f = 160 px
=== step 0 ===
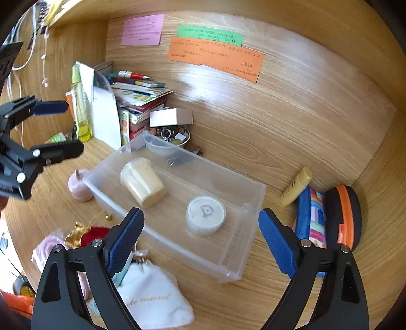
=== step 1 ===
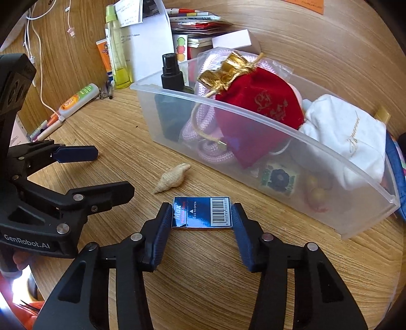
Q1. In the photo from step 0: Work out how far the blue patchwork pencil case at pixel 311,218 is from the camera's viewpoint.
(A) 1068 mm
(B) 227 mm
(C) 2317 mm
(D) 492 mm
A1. B

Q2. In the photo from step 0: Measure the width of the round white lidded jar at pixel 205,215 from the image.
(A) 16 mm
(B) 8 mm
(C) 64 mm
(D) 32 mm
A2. C

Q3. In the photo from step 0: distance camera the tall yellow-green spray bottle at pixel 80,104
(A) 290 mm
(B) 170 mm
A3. A

